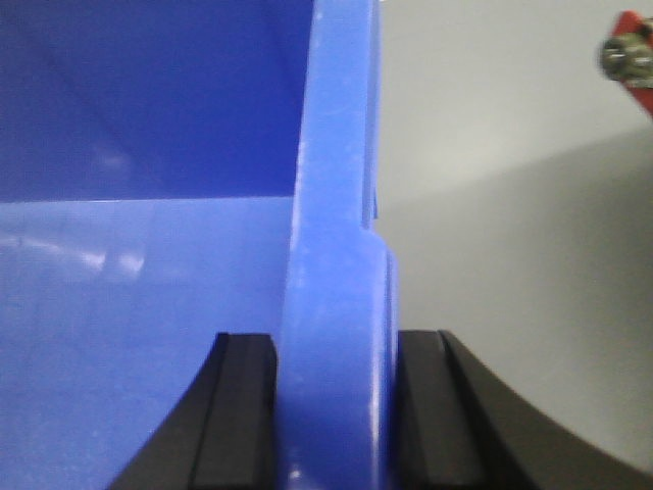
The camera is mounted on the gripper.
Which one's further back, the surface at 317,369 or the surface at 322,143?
surface at 322,143
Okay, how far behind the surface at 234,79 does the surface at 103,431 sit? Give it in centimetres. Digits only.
3.8
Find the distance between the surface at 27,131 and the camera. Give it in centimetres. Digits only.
25.9
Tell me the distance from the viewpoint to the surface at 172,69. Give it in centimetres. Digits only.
21.8
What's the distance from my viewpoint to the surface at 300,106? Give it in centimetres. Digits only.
23.6
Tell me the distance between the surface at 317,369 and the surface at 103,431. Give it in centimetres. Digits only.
21.3
